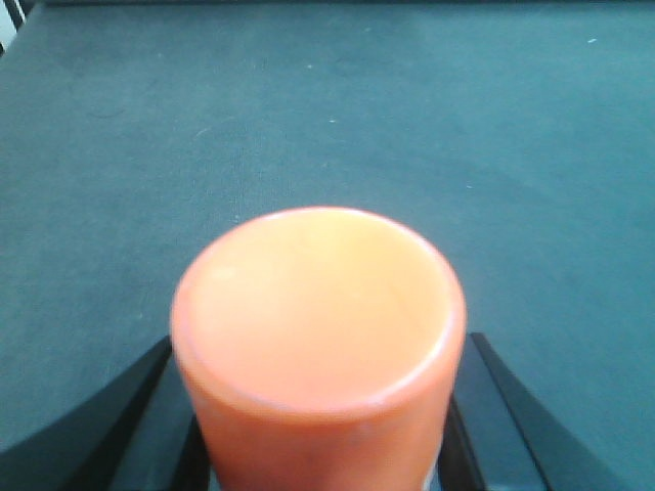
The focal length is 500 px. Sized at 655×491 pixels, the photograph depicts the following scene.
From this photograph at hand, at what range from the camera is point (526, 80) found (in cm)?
65.9

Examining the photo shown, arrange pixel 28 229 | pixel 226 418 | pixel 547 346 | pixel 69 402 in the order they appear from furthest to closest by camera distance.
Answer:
pixel 28 229, pixel 547 346, pixel 69 402, pixel 226 418

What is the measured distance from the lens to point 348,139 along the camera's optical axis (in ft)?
1.891

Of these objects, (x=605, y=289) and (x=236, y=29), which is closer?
(x=605, y=289)

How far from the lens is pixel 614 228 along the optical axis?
0.486 m

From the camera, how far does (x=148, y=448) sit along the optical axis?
8.2cm

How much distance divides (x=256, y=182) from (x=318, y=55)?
0.857 feet

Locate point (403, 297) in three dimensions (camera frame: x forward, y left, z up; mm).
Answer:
(85, -14, -12)

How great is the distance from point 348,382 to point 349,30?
0.739m

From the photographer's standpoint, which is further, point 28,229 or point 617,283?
point 28,229

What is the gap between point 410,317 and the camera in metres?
0.082

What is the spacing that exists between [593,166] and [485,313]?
0.241 m

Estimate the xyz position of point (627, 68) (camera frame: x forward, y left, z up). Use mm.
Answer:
(678, -410, 207)

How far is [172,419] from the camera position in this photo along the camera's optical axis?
0.291ft

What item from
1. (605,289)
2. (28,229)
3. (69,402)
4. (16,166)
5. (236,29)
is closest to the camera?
(69,402)

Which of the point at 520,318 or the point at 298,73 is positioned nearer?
the point at 520,318

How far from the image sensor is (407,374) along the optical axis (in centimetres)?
7.3

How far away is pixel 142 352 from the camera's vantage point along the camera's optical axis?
393 mm

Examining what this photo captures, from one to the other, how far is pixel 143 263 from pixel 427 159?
0.310 m

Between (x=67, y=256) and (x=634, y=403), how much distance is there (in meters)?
0.473

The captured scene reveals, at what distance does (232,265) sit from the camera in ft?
0.304

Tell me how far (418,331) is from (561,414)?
34.5 cm

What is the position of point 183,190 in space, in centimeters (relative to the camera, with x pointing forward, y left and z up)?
(51.8, 13.7, 3.4)
